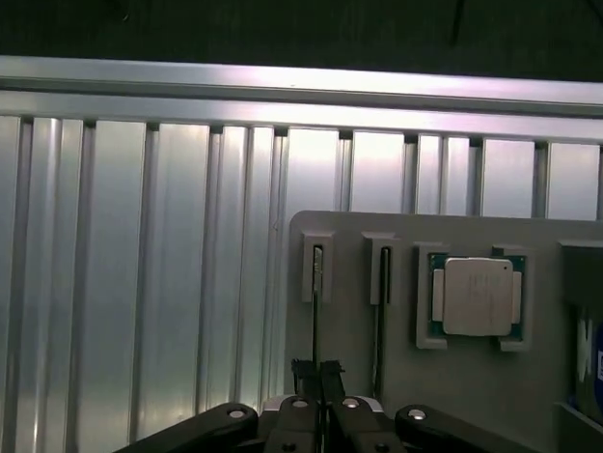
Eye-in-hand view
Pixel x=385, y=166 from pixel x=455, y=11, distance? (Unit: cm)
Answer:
107.8
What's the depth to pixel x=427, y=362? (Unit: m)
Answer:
0.221
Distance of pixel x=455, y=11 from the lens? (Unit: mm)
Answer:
1065
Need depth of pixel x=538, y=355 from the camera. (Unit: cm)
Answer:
22.1
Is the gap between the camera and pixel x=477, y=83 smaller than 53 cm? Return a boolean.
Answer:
True
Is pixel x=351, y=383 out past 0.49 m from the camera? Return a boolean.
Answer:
False
